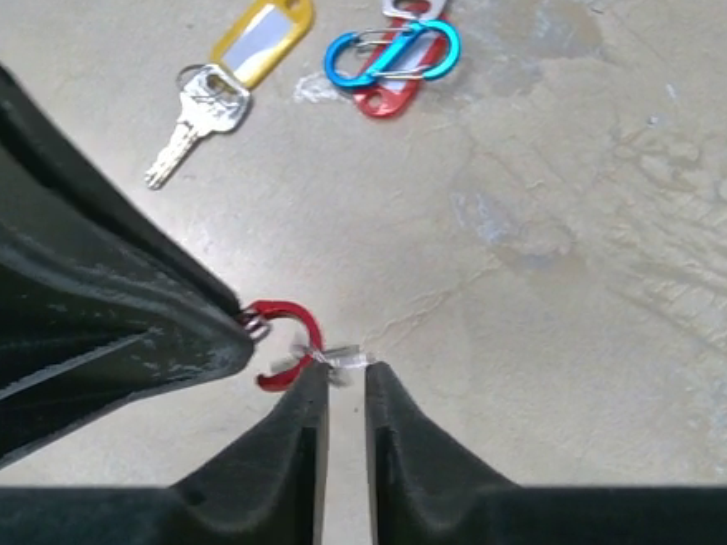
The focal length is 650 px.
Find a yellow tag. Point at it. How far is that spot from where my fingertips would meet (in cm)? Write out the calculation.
Where the fingertips would meet: pixel (345, 376), depth ≈ 15.0 cm
Yellow tag: pixel (279, 20), depth ≈ 25.3 cm
Forward = object depth - fingertip depth = 25.3 - 15.0 = 10.3 cm
Right of the fingertips ≈ -2.7 cm
Down from the fingertips ≈ -12.7 cm
Total distance = √(forward² + right² + down²) = √(10.3² + (-2.7)² + (-12.7)²) = 16.6 cm
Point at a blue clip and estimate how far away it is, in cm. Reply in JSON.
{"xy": [381, 70], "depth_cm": 24.2}
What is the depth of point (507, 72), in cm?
24.3
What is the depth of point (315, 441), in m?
0.105
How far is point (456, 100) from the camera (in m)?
0.245
